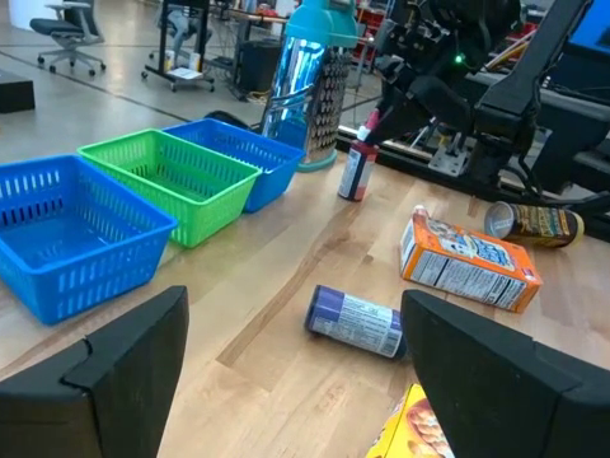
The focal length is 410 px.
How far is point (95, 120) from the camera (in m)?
2.63
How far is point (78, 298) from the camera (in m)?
0.32
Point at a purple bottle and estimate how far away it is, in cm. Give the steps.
Location: (356, 319)
Opposite edges: (351, 344), (366, 300)
Apparent size = √((366 - 351)² + (344 - 300)²) = 46 px
Actual size ≈ 3.9 cm
Depth = focal length · actual size / apparent size = 410 · 3.9 / 46 = 34.8 cm
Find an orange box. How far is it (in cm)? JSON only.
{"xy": [470, 260], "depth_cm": 43.4}
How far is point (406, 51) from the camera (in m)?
0.44
